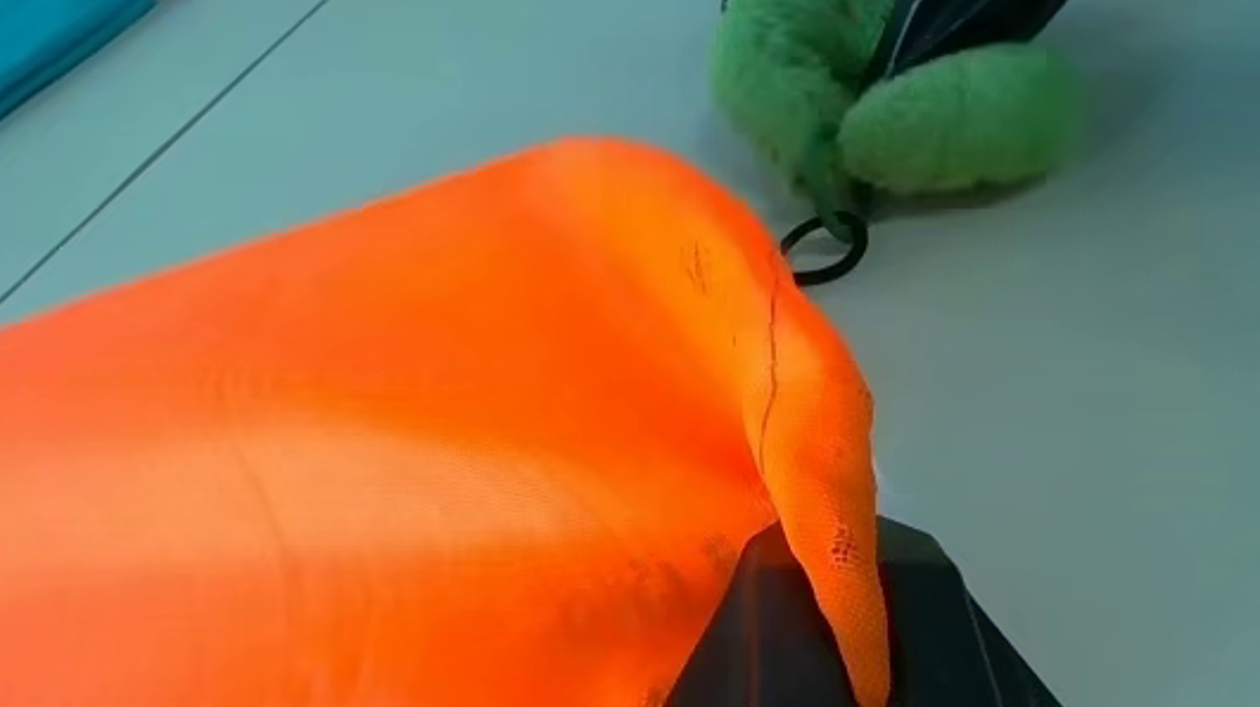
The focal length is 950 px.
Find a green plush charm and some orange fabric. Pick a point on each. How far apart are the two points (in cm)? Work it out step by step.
Green plush charm: pixel (983, 117), depth: about 17.9 cm
Orange fabric: pixel (376, 499), depth: about 11.7 cm
Offset in the image plane: about 11.6 cm
Depth offset = 17.9 - 11.7 = 6.2 cm
Distance = sqrt(offset in the image plane^2 + depth offset^2) = sqrt(11.6^2 + 6.2^2) = 13.2 cm
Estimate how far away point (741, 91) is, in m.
0.20
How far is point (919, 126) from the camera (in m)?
0.18
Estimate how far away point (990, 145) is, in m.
0.18
